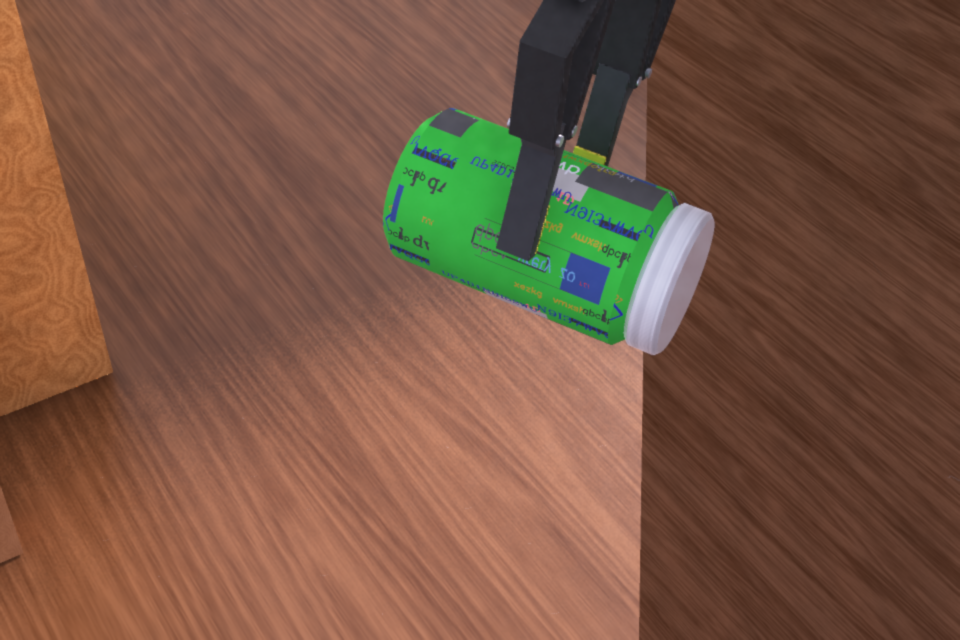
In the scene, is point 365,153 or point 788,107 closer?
point 788,107

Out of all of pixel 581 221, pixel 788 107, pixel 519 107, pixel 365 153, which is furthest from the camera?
pixel 365 153

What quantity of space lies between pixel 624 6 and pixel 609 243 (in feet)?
0.343

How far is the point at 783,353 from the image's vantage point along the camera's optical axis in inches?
36.83

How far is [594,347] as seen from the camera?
201.7cm

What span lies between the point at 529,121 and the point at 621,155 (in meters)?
1.769

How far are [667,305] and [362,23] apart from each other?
2.130 meters

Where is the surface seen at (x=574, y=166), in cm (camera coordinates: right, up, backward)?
(3.9, 6.3, -65.9)

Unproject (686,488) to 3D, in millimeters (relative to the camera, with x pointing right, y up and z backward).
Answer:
(143, -117, -1112)

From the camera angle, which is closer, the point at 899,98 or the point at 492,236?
the point at 492,236

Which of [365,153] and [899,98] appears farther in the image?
[365,153]

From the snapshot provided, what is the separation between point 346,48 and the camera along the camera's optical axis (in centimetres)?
263.0

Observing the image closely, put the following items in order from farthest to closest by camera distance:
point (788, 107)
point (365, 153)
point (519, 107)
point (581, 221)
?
point (365, 153) > point (788, 107) > point (581, 221) > point (519, 107)

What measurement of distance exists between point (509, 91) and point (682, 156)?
1569 mm

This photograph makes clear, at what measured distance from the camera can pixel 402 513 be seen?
1813 mm

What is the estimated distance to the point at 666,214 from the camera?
0.649 meters

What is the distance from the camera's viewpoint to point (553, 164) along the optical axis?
618 millimetres

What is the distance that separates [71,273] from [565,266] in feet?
4.500

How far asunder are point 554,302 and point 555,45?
0.406 feet

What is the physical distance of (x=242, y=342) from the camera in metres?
2.062

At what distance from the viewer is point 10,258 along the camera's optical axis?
1858 mm

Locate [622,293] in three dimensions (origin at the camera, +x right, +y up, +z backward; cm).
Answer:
(5.7, 1.1, -64.1)

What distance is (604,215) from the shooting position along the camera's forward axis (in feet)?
2.107
